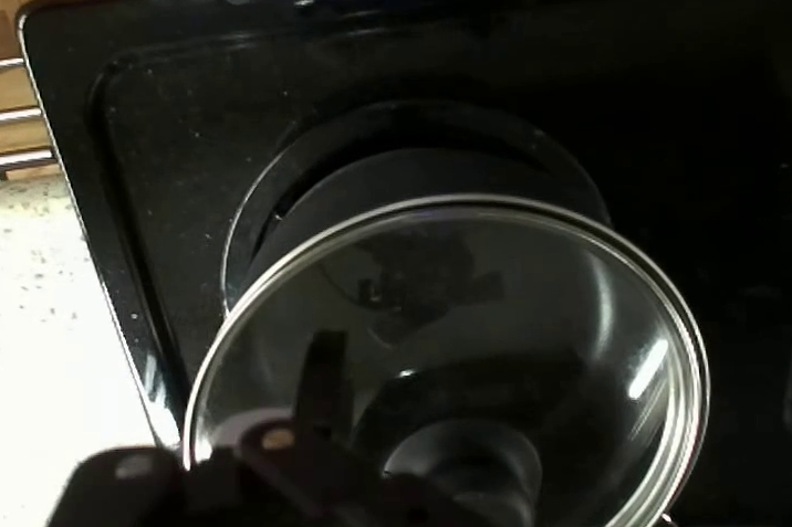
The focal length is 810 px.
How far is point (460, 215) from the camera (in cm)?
26.6
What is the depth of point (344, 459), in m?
0.11
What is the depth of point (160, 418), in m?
0.40
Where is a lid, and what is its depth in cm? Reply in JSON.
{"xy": [510, 316], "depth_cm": 37.7}
